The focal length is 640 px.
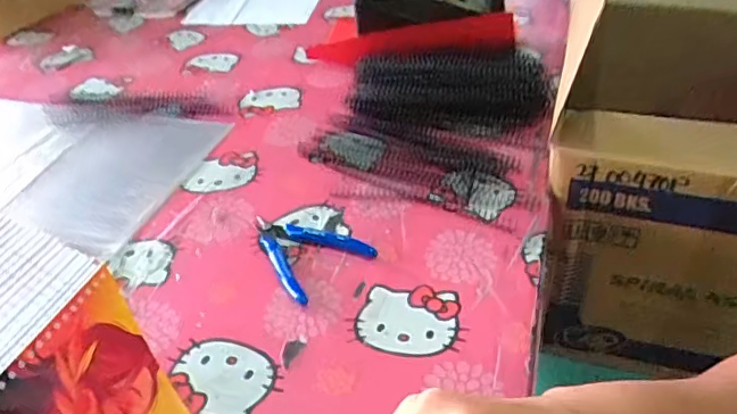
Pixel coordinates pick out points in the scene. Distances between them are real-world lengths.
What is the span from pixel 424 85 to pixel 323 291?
0.30 metres

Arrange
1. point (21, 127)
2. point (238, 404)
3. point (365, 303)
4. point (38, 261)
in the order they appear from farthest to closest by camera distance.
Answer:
point (21, 127) → point (365, 303) → point (238, 404) → point (38, 261)

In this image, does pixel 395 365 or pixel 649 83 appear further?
pixel 649 83

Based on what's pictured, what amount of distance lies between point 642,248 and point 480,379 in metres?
0.27

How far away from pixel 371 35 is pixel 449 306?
44.8 centimetres

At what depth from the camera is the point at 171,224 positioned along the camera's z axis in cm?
61.8

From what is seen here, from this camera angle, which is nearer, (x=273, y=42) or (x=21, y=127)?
(x=21, y=127)

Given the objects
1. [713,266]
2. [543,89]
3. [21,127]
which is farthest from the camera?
[21,127]

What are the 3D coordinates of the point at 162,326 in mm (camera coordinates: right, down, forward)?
(-166, 97, 513)

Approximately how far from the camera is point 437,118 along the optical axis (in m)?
0.71

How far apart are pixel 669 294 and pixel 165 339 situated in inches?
19.05

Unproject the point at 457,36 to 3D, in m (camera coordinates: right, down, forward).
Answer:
(0.113, -0.216, 0.807)

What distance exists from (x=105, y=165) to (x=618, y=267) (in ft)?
1.82

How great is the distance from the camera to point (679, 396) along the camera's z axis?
11.78 inches

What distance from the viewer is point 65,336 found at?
1.095 ft

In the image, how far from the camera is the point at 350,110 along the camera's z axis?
2.381 feet

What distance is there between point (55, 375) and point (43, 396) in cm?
1.1

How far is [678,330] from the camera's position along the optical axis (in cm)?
67.3

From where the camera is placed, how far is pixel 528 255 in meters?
0.56

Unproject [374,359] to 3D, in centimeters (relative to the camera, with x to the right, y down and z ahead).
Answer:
(0.5, 11.4, 47.3)

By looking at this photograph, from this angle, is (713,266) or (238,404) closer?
(238,404)

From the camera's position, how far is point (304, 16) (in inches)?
50.87

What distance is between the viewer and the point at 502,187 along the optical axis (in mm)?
628
